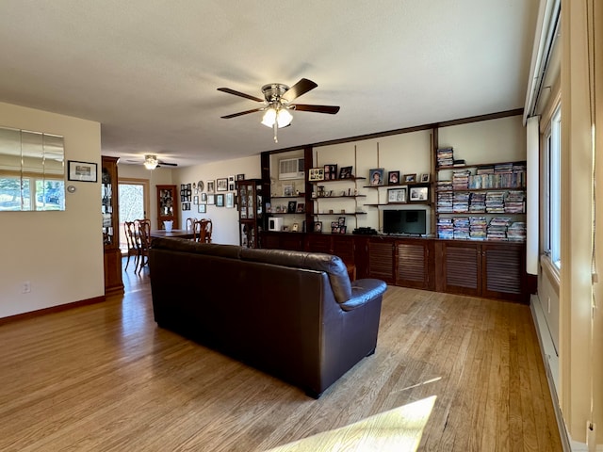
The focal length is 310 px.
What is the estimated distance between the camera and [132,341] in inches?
113

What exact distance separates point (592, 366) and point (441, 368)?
4.21 ft

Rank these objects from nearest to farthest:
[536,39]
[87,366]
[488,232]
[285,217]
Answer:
[536,39] → [87,366] → [488,232] → [285,217]

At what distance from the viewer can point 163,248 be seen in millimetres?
3020

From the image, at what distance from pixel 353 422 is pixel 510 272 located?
3151mm

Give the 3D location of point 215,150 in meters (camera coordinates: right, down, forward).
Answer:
(-1.71, -1.51, 6.21)

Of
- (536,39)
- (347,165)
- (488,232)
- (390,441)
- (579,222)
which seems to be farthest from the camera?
(347,165)

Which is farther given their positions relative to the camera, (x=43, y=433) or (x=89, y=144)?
(x=89, y=144)

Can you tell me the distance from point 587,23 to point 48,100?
433 centimetres

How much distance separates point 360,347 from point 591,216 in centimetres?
164

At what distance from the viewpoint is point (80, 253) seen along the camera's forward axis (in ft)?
13.2

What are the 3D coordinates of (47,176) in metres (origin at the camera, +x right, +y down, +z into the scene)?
(-2.99, -0.58, 3.68)

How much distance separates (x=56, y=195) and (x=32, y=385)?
7.99ft

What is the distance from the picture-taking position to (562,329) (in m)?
1.32

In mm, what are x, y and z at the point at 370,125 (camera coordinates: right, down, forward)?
(994, -1440, 4492)

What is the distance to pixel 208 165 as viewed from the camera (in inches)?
312

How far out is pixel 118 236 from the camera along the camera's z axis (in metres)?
4.72

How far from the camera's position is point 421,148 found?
4.71 m

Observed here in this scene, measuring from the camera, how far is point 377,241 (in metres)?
4.84

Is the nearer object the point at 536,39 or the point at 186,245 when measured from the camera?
the point at 536,39

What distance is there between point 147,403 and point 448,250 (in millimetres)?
3840

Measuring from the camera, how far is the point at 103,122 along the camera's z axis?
4.16 metres
